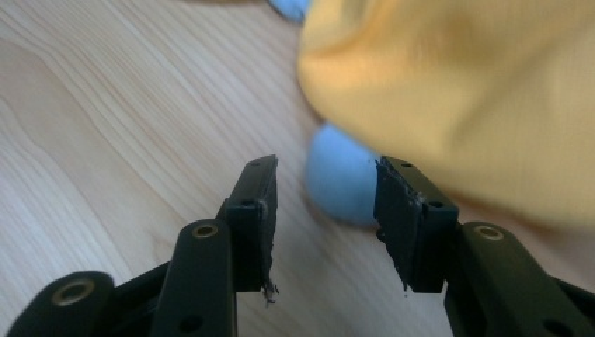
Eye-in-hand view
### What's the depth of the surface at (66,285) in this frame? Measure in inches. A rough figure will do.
2 inches.

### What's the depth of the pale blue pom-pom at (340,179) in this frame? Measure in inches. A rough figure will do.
5 inches.

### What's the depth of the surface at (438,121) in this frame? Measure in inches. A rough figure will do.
6 inches.

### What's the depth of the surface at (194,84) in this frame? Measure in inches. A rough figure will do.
6 inches.

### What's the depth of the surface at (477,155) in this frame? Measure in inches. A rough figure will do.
5 inches.

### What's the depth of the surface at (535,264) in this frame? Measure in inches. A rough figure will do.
2 inches.

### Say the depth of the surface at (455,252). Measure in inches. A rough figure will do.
3 inches.

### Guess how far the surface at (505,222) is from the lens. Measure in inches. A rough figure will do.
5 inches.

